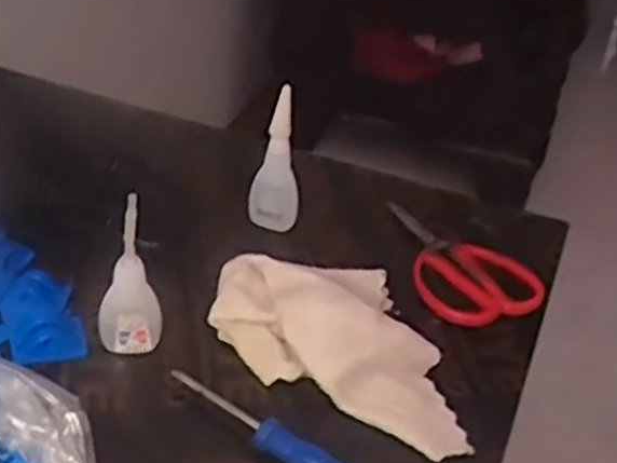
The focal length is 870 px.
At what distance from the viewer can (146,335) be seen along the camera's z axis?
1.654 ft

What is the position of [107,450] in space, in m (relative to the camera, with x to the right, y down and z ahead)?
(-0.106, 0.116, 0.447)

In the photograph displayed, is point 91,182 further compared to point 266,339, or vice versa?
point 91,182

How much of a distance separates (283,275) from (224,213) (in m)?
0.118

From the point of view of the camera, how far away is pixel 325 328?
1.642 ft

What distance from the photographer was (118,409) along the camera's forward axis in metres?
0.475

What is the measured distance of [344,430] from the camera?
48.5cm

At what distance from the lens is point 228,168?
0.667m

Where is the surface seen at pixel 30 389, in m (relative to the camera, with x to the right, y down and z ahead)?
(-0.137, 0.078, 0.416)

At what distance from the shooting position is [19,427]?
0.400 metres

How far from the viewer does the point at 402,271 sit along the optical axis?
600mm

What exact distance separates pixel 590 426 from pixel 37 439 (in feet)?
5.302

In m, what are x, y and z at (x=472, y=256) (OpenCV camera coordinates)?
(0.114, 0.018, 0.619)

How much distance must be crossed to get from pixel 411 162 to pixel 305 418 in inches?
68.19

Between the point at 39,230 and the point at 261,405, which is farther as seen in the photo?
the point at 39,230

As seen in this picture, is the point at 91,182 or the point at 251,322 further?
the point at 91,182

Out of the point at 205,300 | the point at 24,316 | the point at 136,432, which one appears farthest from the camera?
the point at 205,300

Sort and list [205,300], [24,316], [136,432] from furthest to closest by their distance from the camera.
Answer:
[205,300], [24,316], [136,432]

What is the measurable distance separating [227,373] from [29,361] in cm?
11.6

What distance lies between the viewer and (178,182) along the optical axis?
2.119ft

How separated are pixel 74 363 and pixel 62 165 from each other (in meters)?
0.179

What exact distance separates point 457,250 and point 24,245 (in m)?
0.303

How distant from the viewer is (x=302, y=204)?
641 mm
